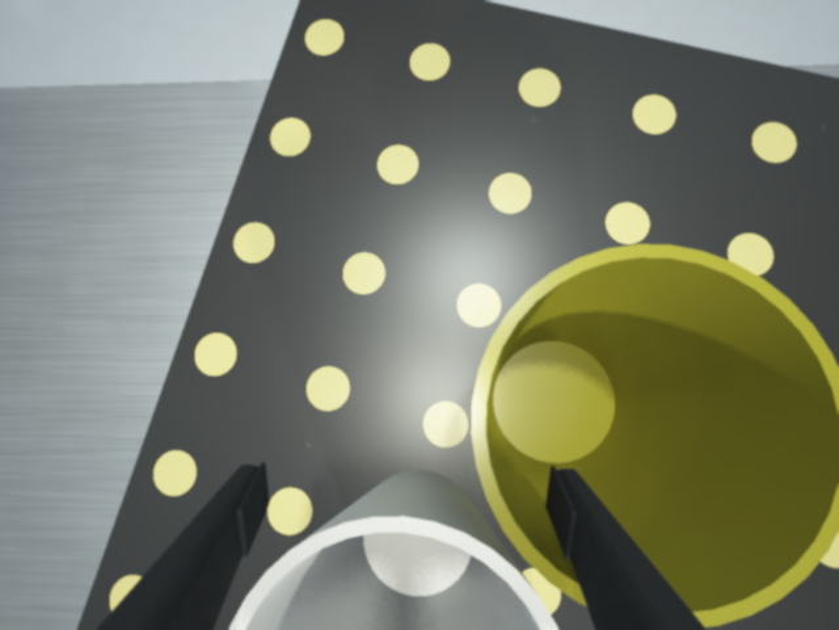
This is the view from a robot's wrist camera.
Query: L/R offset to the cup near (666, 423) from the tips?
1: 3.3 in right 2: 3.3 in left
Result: 1
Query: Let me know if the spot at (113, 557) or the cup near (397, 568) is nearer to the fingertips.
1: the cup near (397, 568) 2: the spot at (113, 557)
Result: 1
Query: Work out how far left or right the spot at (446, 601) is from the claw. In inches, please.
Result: 0.5 in right
